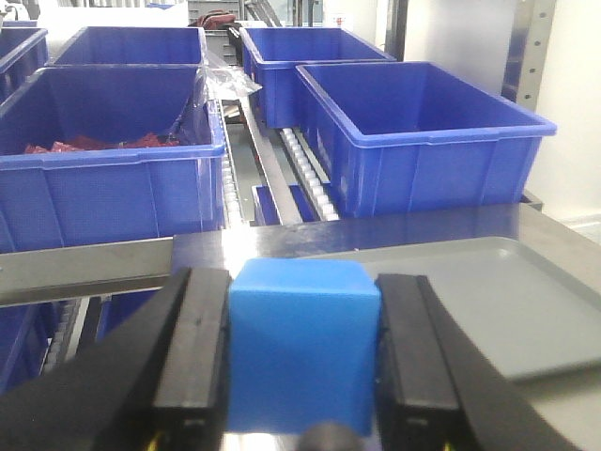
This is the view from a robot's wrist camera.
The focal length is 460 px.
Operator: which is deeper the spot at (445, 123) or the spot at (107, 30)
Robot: the spot at (107, 30)
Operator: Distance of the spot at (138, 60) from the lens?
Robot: 55.4 inches
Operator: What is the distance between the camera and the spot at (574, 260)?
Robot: 24.5 inches
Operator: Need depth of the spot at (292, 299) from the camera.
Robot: 4.0 inches
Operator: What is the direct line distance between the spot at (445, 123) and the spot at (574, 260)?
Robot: 20.1 inches
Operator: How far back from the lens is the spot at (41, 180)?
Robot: 24.6 inches
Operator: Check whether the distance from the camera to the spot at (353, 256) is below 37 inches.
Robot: yes
